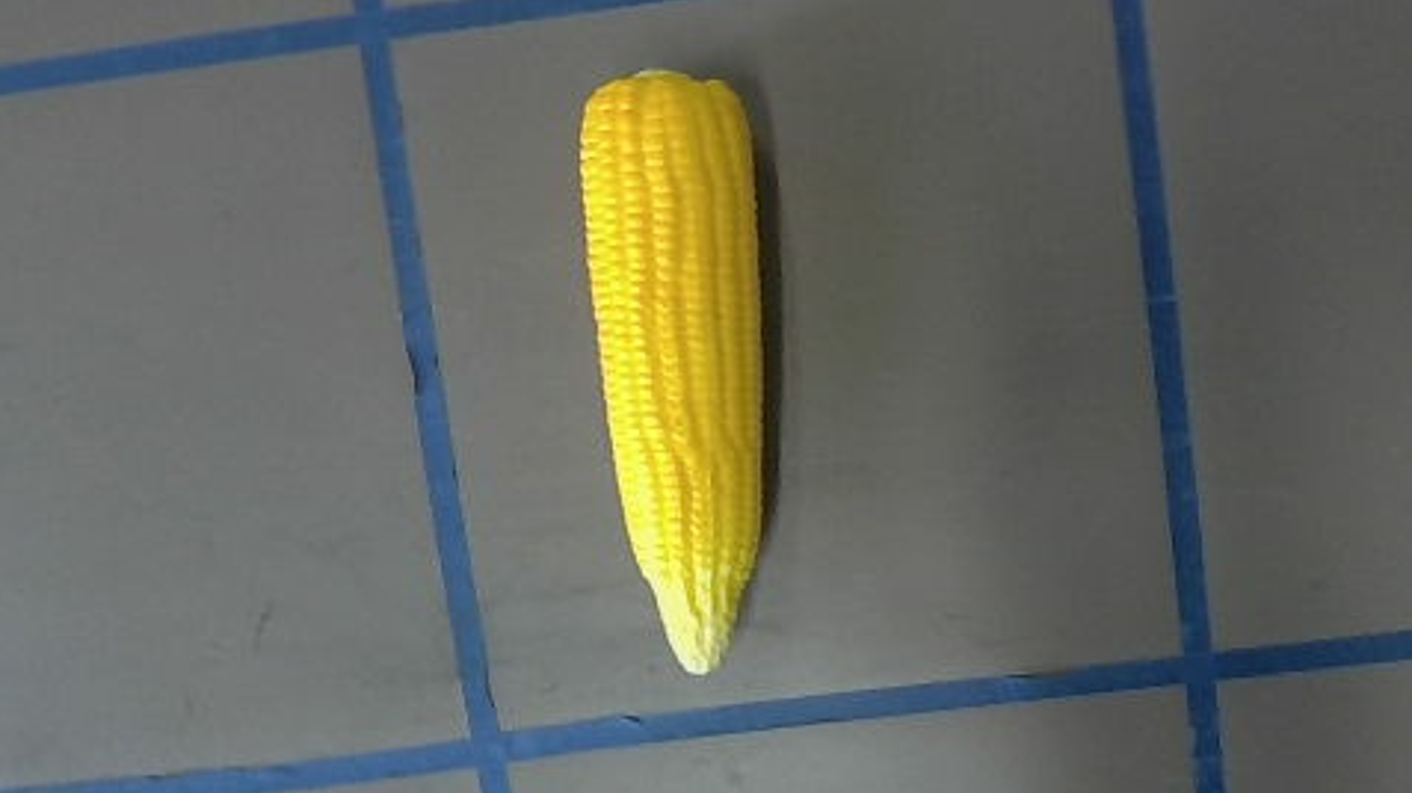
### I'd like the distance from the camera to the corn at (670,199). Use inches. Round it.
16 inches

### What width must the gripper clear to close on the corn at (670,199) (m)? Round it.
0.05 metres

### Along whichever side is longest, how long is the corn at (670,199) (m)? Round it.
0.18 metres

